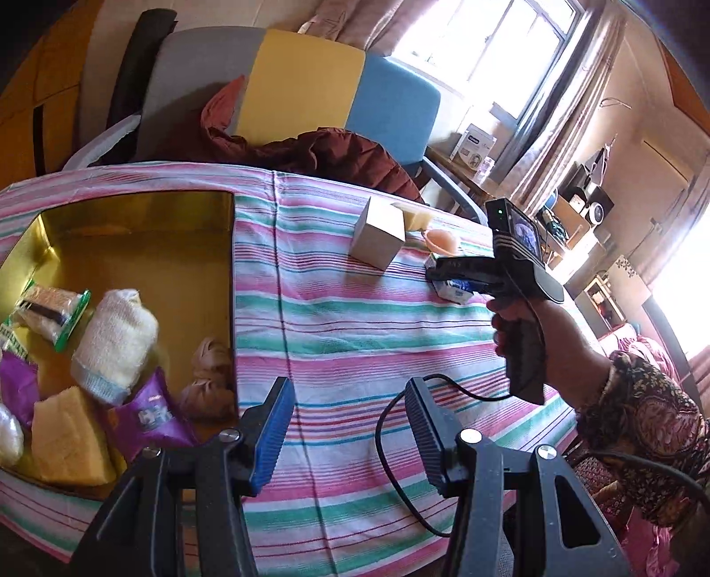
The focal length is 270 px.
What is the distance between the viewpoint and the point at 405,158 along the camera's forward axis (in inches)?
38.71

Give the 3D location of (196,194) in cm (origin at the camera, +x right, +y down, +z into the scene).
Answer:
(-15.9, -12.0, 23.5)

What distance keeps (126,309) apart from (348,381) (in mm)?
176

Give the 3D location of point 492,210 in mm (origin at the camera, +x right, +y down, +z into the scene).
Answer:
(159, -110, 258)

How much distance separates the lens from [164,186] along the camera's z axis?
0.300m

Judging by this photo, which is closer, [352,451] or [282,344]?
[352,451]

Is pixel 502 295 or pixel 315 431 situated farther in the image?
pixel 502 295

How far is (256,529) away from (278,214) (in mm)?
350

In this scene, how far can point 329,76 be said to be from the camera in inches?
27.15

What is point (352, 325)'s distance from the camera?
260mm

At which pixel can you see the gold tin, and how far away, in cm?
[133, 212], 21.7 cm

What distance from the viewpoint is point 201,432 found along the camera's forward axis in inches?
5.83

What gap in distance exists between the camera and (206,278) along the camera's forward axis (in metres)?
0.235

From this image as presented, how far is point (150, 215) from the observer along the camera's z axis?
0.754 ft

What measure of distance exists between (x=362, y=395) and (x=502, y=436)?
0.542 ft

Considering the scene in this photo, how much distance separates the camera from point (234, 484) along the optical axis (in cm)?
6.1

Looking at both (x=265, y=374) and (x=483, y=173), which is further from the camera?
(x=483, y=173)

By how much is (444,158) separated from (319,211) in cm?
110.7
